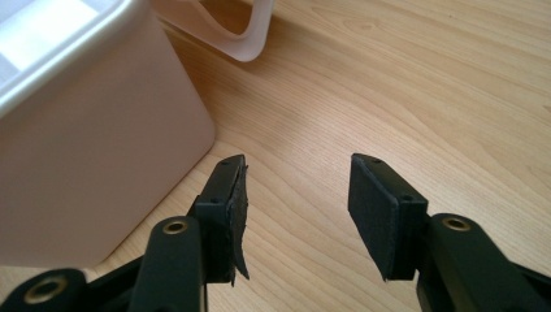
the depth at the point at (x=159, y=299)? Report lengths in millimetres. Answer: ~48 millimetres
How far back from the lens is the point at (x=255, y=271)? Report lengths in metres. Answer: ~0.190 metres
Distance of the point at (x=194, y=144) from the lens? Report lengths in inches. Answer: ~8.3 inches
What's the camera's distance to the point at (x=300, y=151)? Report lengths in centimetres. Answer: ~22.4 centimetres
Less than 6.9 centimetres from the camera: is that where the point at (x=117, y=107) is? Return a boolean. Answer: false
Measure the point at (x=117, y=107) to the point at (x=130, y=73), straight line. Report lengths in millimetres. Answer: ~19 millimetres
